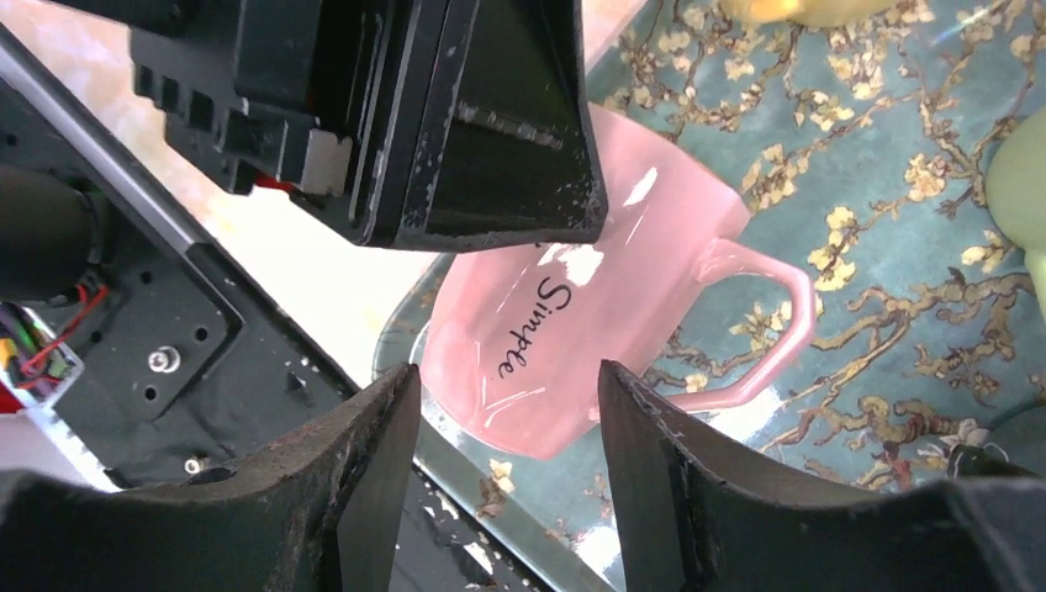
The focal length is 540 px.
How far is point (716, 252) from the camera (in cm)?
15.8
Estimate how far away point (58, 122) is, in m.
0.270
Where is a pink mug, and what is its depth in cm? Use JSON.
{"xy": [547, 308], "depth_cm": 16.2}
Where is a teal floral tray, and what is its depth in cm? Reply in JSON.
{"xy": [848, 122], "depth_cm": 21.9}
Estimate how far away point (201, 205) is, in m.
0.264
